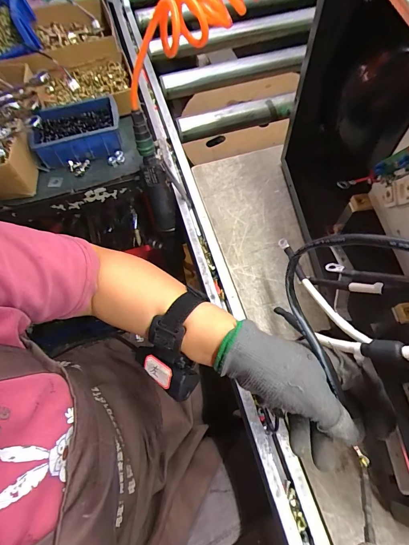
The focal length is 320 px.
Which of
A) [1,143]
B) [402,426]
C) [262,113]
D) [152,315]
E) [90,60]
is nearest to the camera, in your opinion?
[152,315]

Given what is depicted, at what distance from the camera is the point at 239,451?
0.464m

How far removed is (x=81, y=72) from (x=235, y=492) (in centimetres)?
73.7

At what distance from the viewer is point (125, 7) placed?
73.8cm

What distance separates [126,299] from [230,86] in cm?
64.0

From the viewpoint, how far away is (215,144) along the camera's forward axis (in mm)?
812

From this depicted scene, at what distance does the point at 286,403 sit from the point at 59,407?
17.3 centimetres

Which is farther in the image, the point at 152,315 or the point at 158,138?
the point at 158,138

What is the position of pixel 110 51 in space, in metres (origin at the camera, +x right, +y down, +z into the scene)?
(-0.167, -0.390, 0.566)

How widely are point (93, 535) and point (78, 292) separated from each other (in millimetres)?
188

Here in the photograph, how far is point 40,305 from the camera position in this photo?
27.0 cm

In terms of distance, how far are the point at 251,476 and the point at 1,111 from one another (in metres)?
0.696

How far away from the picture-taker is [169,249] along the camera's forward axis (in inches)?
24.88

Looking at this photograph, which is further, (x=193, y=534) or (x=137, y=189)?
(x=137, y=189)

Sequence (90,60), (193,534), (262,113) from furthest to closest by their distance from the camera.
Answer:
(262,113), (90,60), (193,534)

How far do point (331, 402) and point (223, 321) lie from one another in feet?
0.345

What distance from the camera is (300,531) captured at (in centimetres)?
33.3

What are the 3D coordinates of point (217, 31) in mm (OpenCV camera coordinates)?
(31, -555, 736)

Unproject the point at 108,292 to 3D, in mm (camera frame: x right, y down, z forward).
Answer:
(-94, 19, 312)

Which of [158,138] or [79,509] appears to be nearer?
[79,509]

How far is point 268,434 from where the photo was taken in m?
0.371

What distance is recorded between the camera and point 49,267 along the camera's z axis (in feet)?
0.860

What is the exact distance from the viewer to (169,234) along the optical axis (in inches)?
22.29
